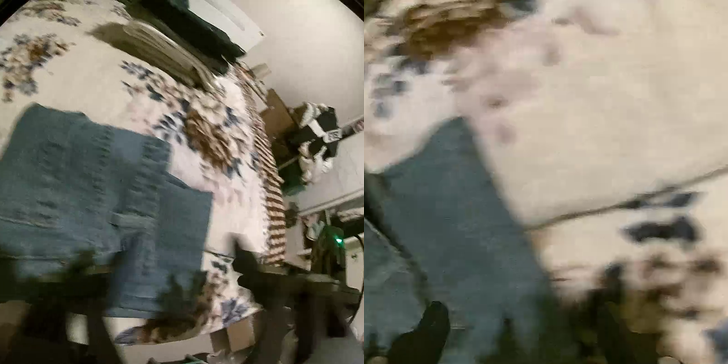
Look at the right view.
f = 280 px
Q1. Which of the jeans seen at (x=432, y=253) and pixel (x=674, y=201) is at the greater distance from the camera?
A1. the jeans seen at (x=432, y=253)

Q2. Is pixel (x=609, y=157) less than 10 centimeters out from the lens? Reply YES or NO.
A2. NO

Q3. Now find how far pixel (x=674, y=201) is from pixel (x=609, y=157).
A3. approximately 5.4 centimeters

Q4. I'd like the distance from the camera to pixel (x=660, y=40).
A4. approximately 18.3 centimeters

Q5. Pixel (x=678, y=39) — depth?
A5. approximately 17.9 centimeters

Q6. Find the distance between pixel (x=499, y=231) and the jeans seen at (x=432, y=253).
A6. approximately 6.2 centimeters

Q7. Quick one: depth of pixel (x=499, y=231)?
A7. approximately 20.2 centimeters

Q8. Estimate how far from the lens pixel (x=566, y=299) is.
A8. approximately 19.1 centimeters

